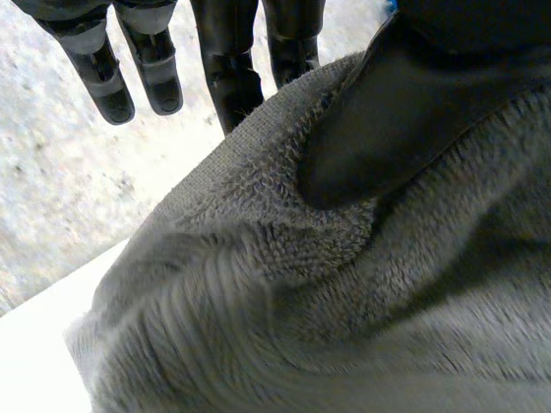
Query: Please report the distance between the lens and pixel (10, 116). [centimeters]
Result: It's about 49.8 cm away.
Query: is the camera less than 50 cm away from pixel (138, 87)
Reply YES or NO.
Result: NO.
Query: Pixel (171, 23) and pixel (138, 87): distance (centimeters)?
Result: Just about 14.3 cm.
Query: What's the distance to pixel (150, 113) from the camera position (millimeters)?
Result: About 629 mm.
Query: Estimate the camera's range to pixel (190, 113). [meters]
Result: Maybe 0.682 m.
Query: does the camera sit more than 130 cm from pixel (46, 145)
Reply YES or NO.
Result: NO.
